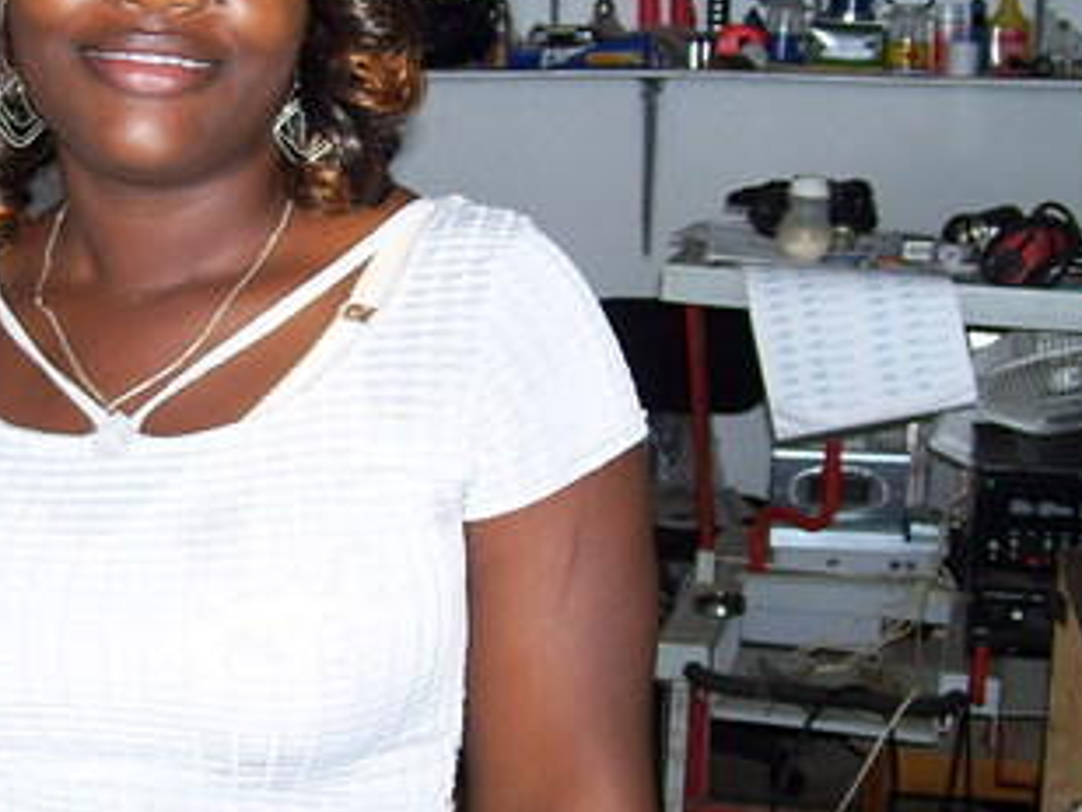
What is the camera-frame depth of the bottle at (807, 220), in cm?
308.0
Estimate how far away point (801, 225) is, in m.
3.04
